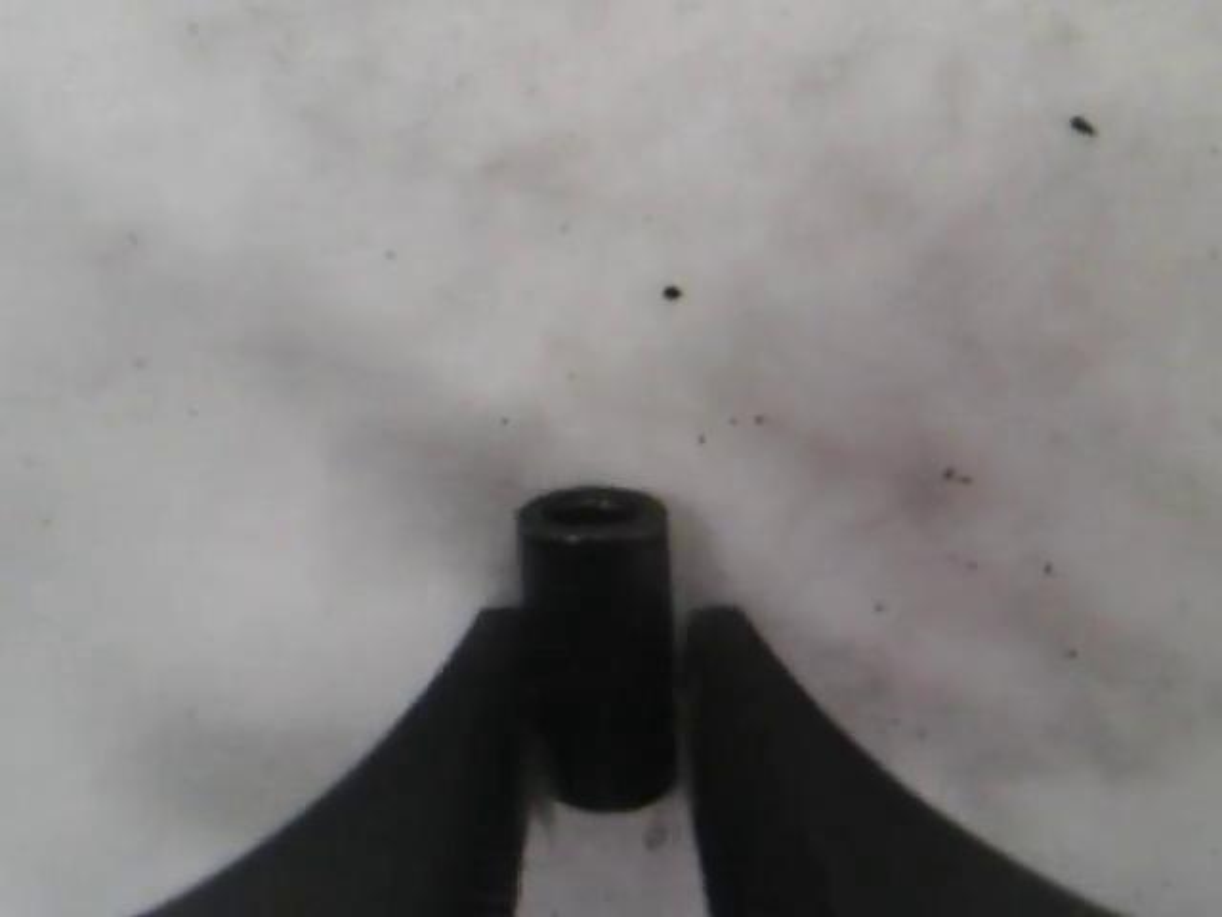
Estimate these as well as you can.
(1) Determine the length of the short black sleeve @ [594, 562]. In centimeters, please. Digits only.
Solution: 3.7
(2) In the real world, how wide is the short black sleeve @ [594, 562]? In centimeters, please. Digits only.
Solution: 1.6
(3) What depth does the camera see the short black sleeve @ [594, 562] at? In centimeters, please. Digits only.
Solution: 10.3
